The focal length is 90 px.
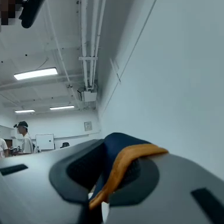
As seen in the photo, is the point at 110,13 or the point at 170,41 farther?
the point at 110,13

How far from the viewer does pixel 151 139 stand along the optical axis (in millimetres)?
956

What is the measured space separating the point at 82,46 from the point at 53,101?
3.853m

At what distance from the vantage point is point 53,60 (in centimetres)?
208.9

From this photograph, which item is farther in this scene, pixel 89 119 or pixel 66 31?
pixel 89 119

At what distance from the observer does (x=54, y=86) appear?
314.1 cm

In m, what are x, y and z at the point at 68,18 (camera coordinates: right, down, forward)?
(-0.998, -2.135, 1.195)

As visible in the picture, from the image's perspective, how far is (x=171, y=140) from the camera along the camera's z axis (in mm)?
683

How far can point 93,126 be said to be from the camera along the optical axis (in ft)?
17.308

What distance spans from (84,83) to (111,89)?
1.856m

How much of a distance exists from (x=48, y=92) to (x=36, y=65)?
157.5cm

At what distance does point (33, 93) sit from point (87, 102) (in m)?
2.751

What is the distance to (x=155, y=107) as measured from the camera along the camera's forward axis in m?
0.819

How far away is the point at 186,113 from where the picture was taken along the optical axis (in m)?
0.522

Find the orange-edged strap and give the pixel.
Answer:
[120, 167]

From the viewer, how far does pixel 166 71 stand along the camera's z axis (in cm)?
60.0

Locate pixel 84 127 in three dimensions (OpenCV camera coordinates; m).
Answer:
(-1.588, 0.937, 5.128)
